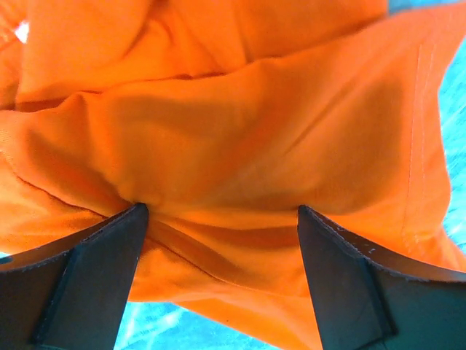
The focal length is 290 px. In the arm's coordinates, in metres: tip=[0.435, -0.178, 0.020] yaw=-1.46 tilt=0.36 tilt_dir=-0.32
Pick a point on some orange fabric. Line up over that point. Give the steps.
Orange fabric: at (226, 114)
Spot straight below the gripper: (220, 210)
Error right in the picture ≈ 0.004 m
Error up in the picture ≈ 0.052 m
Picture right, in the arm's axes = (cos(yaw), sin(yaw)) = (cos(-1.46), sin(-1.46)) = (0.111, -0.994)
Picture up, in the arm's axes = (-sin(yaw), cos(yaw)) = (0.994, 0.111)
Move = error right · picture right + error up · picture up = 0.004 · (0.111, -0.994) + 0.052 · (0.994, 0.111) = (0.052, 0.002) m
Target = tip + move = (0.435, -0.178) + (0.052, 0.002) = (0.487, -0.176) m
Length of the move = √(0.052² + 0.002²) = 0.052 m
Lined up before the move (within 0.02 m)? 0.052 ≥ 0.02, so no
